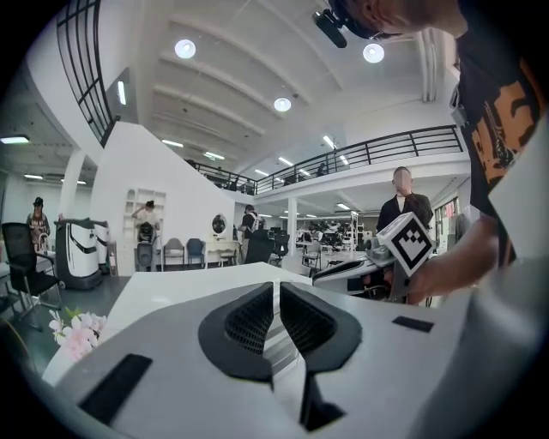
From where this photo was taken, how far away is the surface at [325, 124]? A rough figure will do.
The distance from the camera to the surface at [325, 124] is 3.5 metres.
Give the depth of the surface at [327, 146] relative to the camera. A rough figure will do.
The surface at [327, 146] appears at a camera distance of 4.2 metres.
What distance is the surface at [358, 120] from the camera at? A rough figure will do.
Seen from the camera, the surface at [358, 120] lies at a depth of 3.0 metres.
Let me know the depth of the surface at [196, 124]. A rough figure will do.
Relative to the camera, the surface at [196, 124] sits at a depth of 3.8 metres.
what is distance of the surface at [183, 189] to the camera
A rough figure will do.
The surface at [183, 189] appears at a camera distance of 2.8 metres.
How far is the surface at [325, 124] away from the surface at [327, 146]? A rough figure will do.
The surface at [325, 124] and the surface at [327, 146] sit about 0.8 metres from each other.
